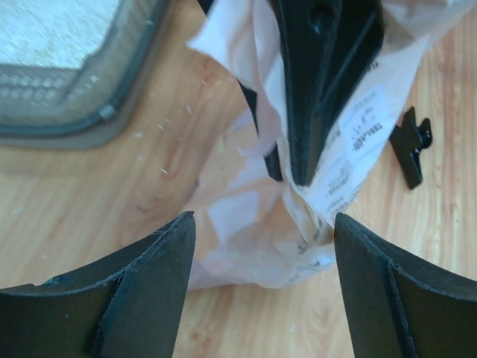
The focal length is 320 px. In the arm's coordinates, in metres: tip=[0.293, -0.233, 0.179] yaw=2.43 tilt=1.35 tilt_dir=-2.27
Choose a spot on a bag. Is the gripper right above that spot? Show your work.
Bag: at (264, 219)
Spot straight below the gripper: (264, 242)
Error right in the image ≈ 0.000 m
Error up in the image ≈ 0.012 m
Image right, in the arm's axes = (cos(yaw), sin(yaw)) = (cos(2.43), sin(2.43)) = (-0.757, 0.653)
Image up, in the arm's axes = (-sin(yaw), cos(yaw)) = (-0.653, -0.757)
Move = error right × image right + error up × image up = 0.000 × (-0.757, 0.653) + 0.012 × (-0.653, -0.757) = (-0.008, -0.009) m
Goal = tip + move = (0.293, -0.233) + (-0.008, -0.009) = (0.285, -0.242) m
Distance to move = √((-0.008)² + (-0.009)²) = 0.012 m
Lined up (within 0.02 m)? 0.012 < 0.02, so yes
